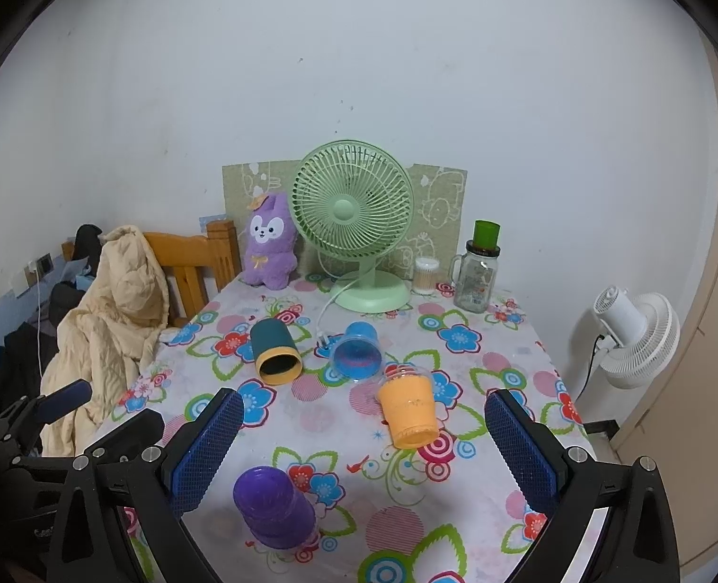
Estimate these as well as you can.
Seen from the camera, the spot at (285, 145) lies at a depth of 61.1cm.
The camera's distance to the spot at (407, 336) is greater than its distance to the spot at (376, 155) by 9.4cm.
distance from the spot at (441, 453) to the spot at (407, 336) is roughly 24.1cm
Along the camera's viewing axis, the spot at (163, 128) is 58.9cm out.
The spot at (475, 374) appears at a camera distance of 41.7cm.
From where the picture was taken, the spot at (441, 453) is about 29.7cm away.
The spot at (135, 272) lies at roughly 63.1cm from the camera.
